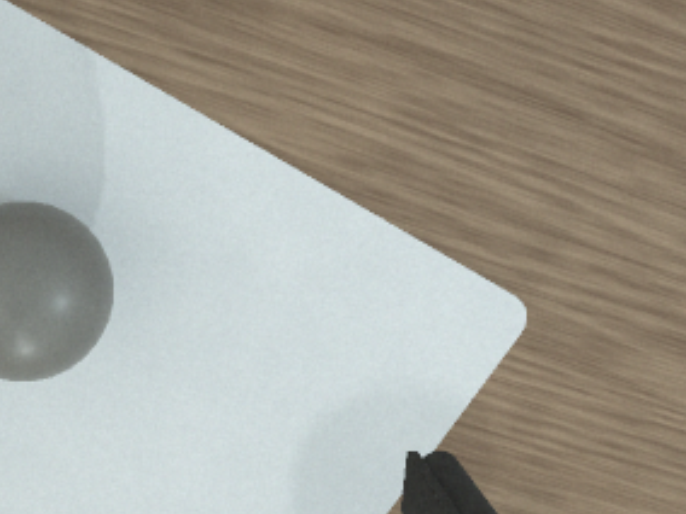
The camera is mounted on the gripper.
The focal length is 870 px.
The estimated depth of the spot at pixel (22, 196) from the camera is 275 millimetres.
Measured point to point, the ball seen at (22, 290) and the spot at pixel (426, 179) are 147 millimetres apart.
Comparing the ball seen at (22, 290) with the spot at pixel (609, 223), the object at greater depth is the spot at pixel (609, 223).
